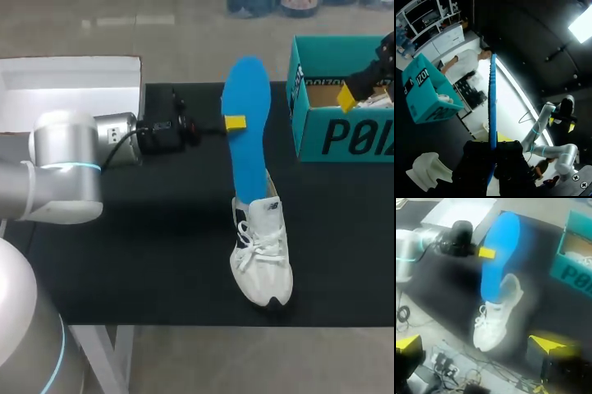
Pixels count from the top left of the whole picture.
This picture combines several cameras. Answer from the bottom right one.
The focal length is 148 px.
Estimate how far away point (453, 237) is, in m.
0.412
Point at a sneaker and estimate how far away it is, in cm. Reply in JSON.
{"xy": [492, 322], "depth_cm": 46.3}
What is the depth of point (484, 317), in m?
0.491
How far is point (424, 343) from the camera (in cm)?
137.4
